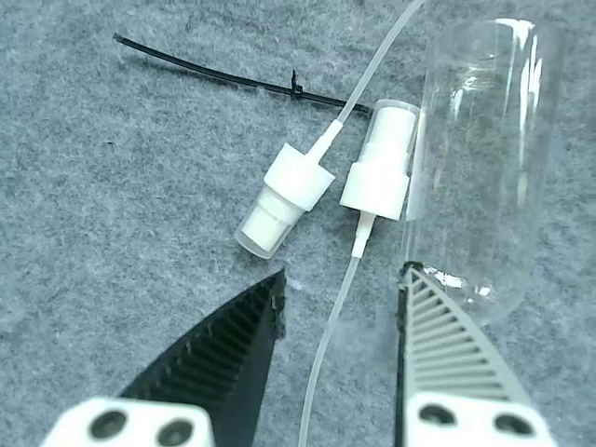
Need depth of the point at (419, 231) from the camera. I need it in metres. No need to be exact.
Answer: 0.17 metres.
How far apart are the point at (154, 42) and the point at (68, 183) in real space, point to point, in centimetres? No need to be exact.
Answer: 7 centimetres.
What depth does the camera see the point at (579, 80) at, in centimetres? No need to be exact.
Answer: 16 centimetres.
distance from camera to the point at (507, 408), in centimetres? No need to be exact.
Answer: 7 centimetres.
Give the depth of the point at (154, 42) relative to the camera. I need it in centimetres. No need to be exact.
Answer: 18 centimetres.
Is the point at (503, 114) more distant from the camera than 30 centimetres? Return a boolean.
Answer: False
